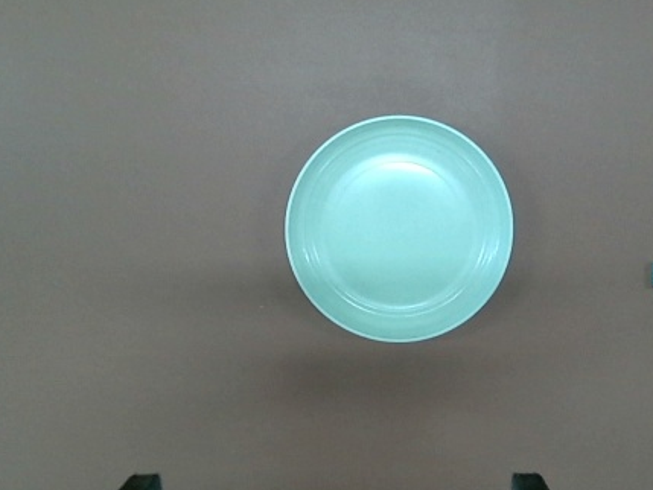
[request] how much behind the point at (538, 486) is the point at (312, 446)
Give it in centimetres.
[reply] 43.5
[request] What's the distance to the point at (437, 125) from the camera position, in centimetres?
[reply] 49.5
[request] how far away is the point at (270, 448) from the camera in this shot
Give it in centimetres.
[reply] 57.3
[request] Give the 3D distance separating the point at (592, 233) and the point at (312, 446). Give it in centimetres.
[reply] 33.2
